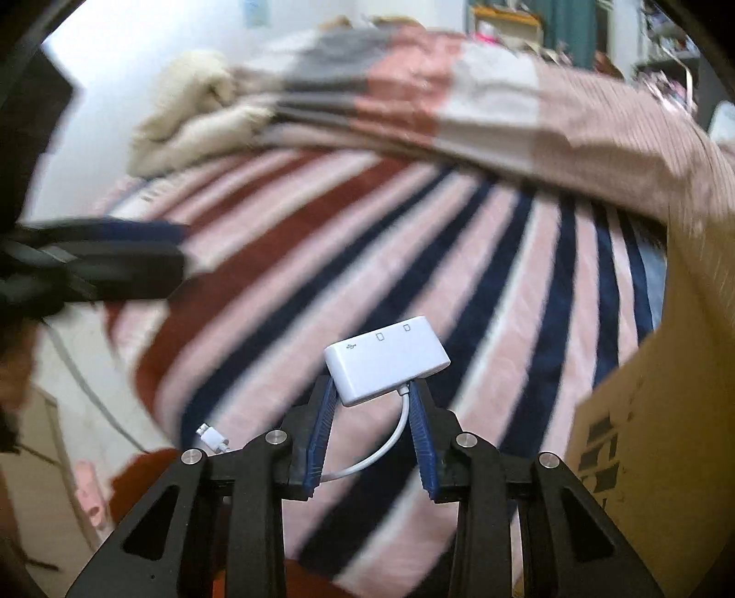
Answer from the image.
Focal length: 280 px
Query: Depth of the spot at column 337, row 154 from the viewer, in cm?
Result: 45.3 cm.
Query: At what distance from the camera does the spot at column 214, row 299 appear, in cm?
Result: 24.9 cm.
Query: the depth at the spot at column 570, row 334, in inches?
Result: 8.1 in.
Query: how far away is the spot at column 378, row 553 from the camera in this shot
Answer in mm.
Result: 122 mm.
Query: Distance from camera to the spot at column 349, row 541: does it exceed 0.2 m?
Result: No.
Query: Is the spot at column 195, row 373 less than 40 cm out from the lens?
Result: Yes.
